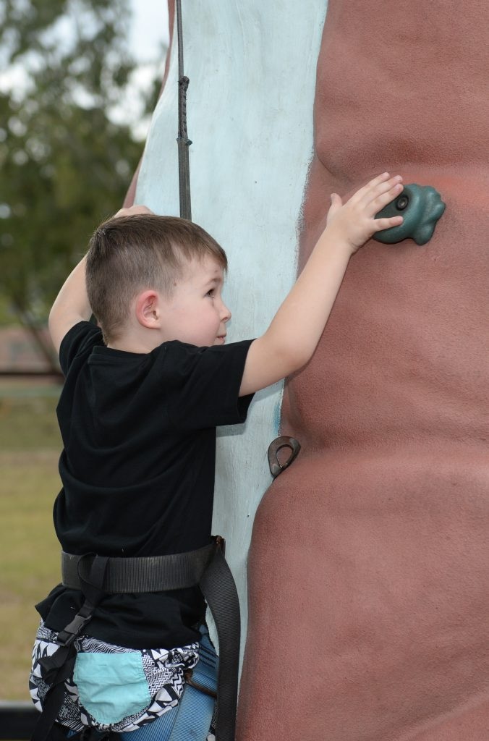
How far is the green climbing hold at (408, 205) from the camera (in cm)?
312.3
